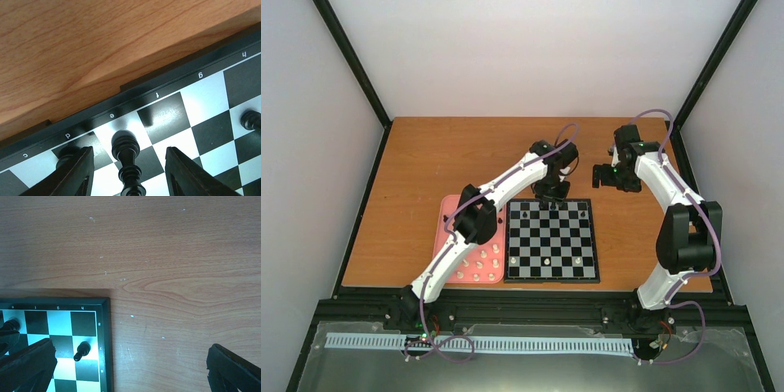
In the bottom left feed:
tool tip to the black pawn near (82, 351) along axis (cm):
7
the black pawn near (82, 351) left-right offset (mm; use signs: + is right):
-61
